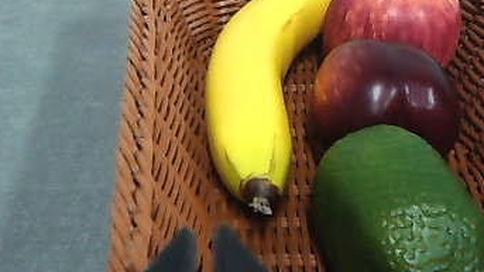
| the brown wicker basket seen at (153, 120) observed depth | 10.0 inches |
| the avocado seen at (402, 226) observed depth | 8.4 inches |
| the red apple-like fruit seen at (394, 4) observed depth | 12.3 inches |
| the yellow banana seen at (254, 86) observed depth | 11.5 inches |
| the dark purple fruit seen at (384, 89) observed depth | 10.6 inches |
| end effector lateral offset to the dark purple fruit seen at (384, 89) | 2.9 inches to the right |
